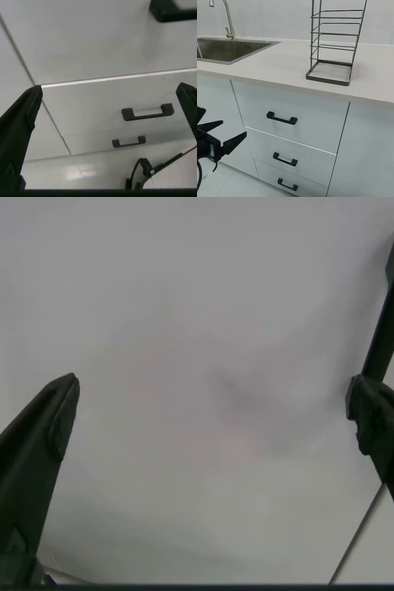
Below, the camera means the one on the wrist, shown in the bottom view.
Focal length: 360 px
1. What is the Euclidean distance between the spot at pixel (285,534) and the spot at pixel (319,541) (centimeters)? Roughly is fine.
3
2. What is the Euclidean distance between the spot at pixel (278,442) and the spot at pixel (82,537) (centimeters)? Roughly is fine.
36
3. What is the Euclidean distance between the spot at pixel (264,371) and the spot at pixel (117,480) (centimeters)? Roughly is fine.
21
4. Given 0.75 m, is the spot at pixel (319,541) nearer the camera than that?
Yes.
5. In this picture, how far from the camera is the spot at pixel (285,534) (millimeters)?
331
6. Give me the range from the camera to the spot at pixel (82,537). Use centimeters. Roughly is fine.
49
